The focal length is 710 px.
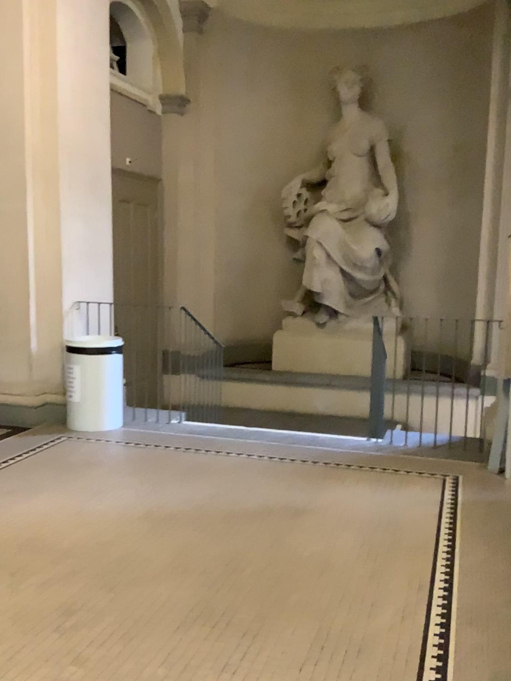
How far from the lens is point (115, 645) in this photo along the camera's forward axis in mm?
2606

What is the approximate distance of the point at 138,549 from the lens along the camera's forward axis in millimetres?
3443

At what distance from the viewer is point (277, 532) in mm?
3679

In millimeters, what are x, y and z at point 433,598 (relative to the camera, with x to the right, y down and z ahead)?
(752, 1093, 2976)

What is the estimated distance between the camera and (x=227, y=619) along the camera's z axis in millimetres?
2795

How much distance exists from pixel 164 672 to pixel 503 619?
135 centimetres

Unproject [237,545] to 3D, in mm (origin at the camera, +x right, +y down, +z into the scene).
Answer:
(-87, 1016, 3505)

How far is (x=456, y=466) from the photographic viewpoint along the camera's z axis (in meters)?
4.91

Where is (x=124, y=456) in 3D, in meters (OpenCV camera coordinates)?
(-0.90, 0.81, 4.94)

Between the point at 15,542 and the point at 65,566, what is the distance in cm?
39

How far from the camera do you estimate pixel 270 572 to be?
10.6 ft

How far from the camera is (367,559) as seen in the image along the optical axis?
3.37m

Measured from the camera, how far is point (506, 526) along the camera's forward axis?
3.78m

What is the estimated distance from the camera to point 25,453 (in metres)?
4.85
